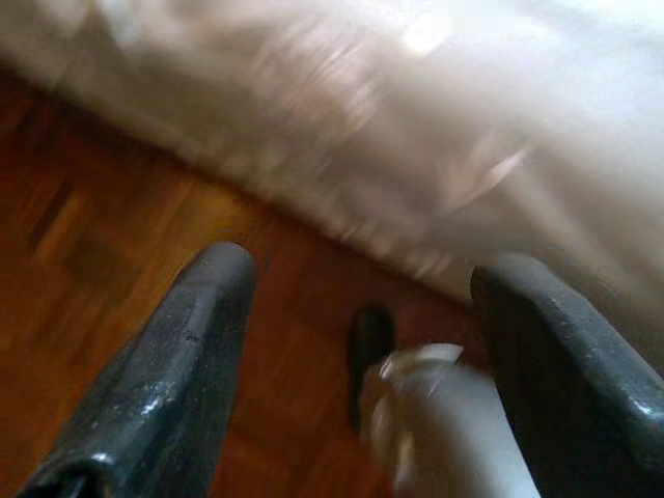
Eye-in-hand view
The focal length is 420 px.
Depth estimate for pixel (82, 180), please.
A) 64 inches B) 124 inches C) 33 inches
C)

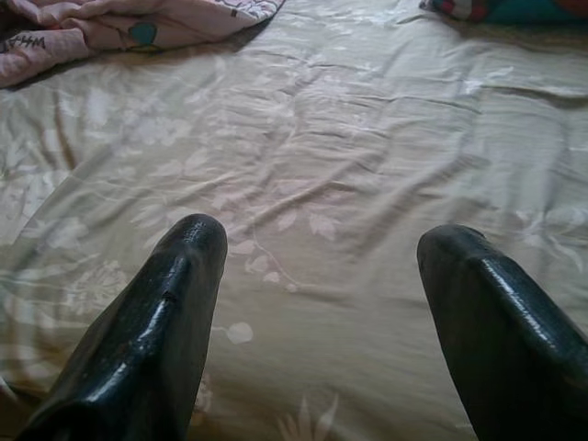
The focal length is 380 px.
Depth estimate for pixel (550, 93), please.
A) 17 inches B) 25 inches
B)

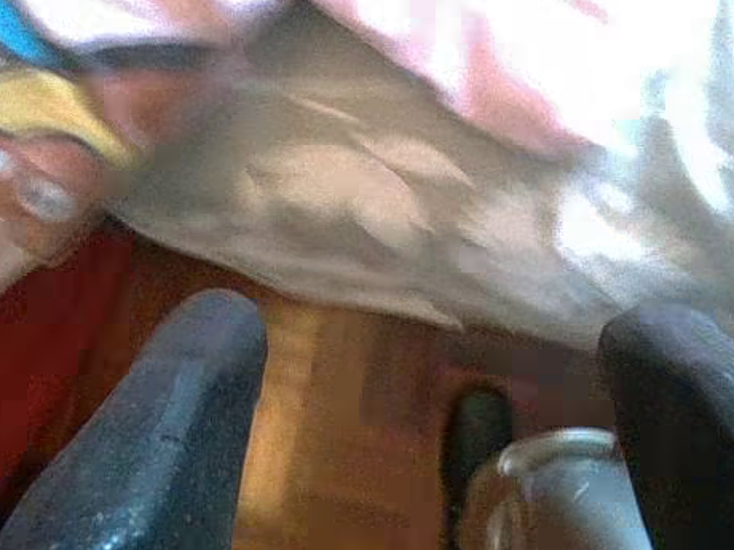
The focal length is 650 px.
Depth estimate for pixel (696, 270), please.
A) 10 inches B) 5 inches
A)

